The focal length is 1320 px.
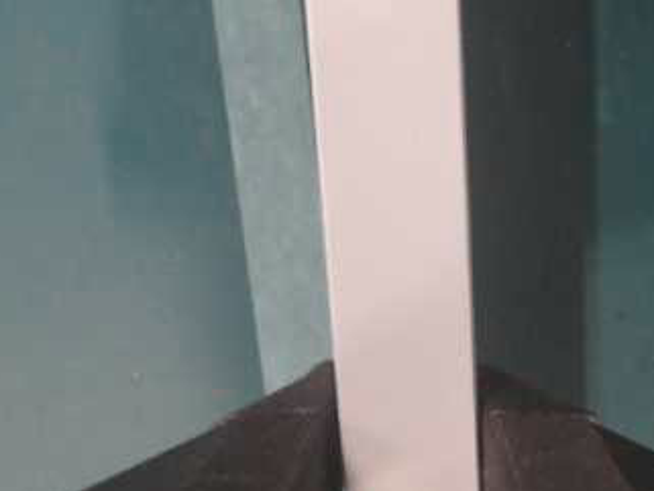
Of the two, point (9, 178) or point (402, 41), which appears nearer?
point (402, 41)

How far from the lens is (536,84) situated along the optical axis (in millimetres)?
173

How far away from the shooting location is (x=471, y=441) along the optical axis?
0.443ft

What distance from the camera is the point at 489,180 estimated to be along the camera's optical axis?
0.178 meters

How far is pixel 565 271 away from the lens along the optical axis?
0.182 meters

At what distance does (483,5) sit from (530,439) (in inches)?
2.75

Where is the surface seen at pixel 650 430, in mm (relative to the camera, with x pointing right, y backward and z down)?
(47, -190, 27)

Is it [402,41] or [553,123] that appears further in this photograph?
[553,123]

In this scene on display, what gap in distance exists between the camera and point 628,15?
0.556 feet

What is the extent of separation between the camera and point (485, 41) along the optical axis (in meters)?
0.172

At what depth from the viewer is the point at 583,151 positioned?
0.578ft

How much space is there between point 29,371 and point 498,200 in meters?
0.070

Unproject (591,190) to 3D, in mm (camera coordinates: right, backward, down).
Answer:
(36, -178, -7)

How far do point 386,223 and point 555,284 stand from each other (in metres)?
0.059

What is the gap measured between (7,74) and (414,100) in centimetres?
6.9

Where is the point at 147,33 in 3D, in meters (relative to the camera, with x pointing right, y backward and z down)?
(-0.023, -0.172, -0.027)

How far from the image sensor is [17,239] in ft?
0.596

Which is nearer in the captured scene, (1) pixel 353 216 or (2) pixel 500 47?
(1) pixel 353 216

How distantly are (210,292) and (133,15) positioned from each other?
3.8 cm

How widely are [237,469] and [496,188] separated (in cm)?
8.0

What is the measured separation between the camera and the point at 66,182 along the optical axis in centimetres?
17.9
